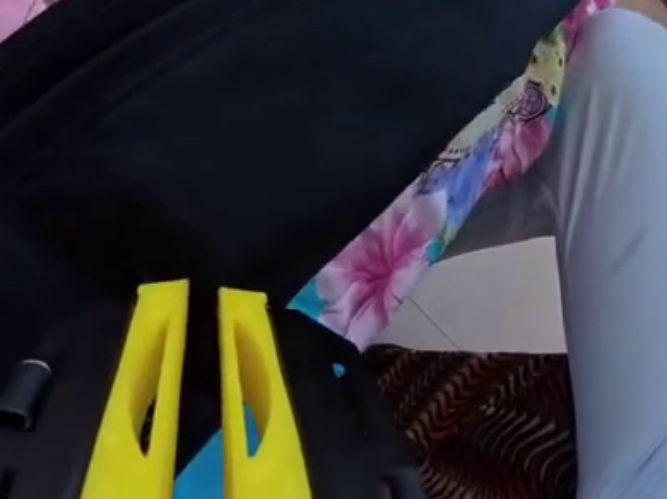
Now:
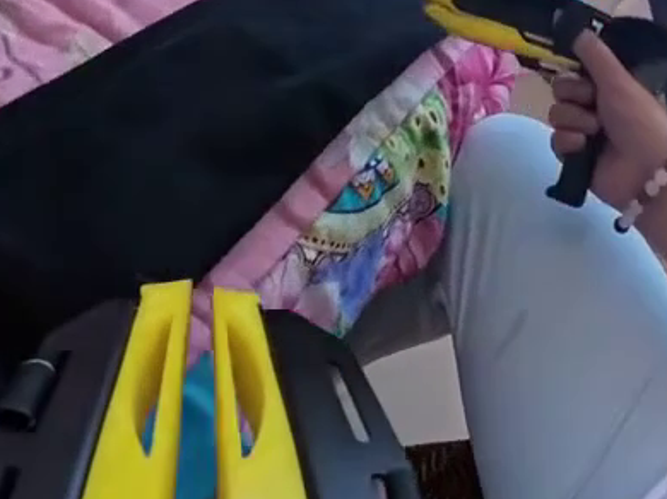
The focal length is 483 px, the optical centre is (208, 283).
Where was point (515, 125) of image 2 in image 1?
[631, 25]
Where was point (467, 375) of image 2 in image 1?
[573, 284]
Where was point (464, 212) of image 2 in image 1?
[580, 111]
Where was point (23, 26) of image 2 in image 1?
out of view
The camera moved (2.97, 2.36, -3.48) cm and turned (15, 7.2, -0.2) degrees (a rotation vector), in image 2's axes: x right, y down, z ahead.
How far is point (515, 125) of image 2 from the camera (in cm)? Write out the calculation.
Match in image 1: (631, 25)
Lens distortion: too large to triangulate
Depth ≈ 49.3 cm
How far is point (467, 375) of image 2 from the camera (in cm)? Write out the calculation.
Match in image 1: (573, 284)
Lens distortion: too large to triangulate
Depth ≈ 44.3 cm
